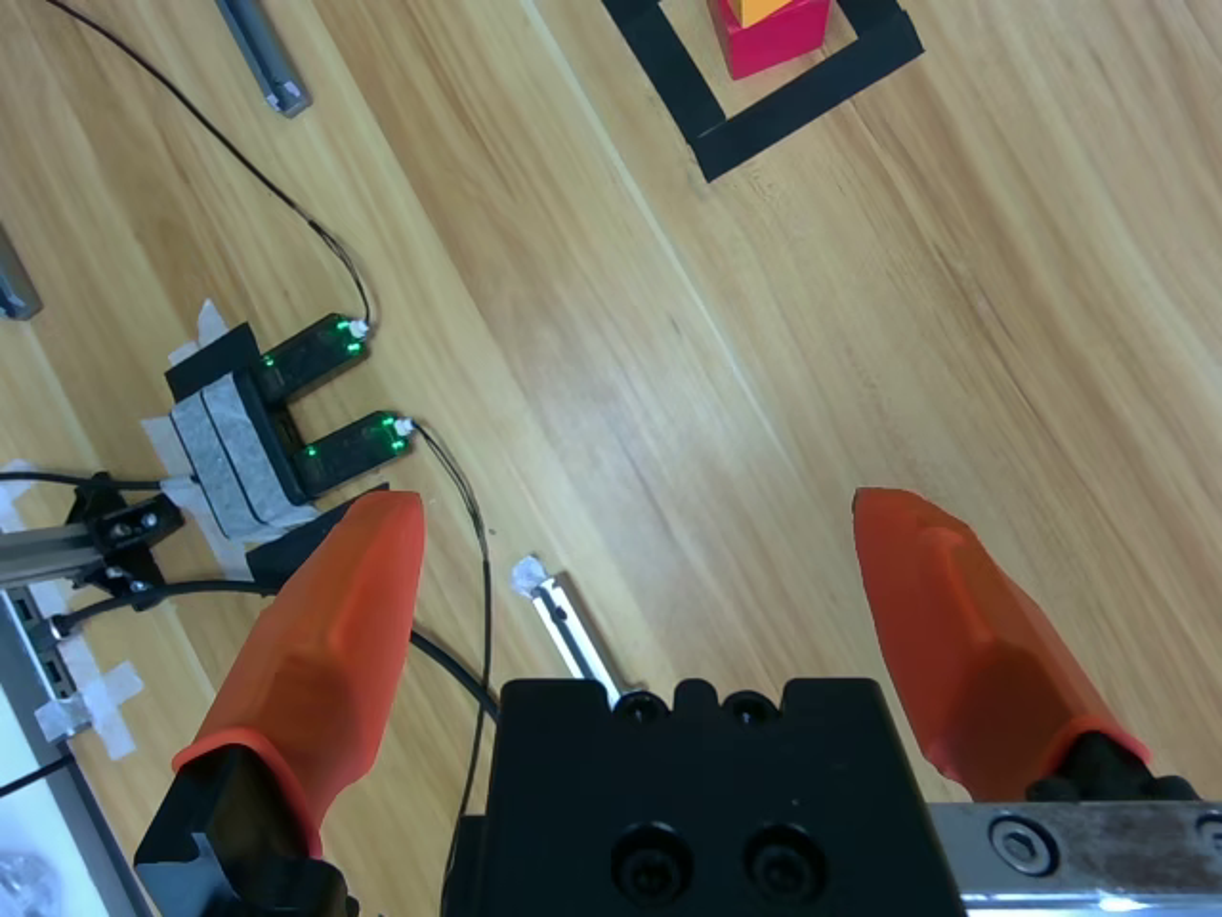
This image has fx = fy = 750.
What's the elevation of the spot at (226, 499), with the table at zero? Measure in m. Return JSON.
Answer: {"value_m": 0.020}
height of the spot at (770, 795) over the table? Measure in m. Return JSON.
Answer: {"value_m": 0.266}
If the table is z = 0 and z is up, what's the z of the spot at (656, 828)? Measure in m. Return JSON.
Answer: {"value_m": 0.271}
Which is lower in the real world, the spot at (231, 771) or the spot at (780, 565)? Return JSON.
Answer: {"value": "spot at (780, 565)"}
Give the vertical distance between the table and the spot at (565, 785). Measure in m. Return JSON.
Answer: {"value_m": 0.269}
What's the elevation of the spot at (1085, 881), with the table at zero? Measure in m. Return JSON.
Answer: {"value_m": 0.261}
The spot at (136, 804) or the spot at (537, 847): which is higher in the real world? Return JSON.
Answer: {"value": "spot at (537, 847)"}
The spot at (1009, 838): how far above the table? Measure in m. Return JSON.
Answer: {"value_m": 0.257}
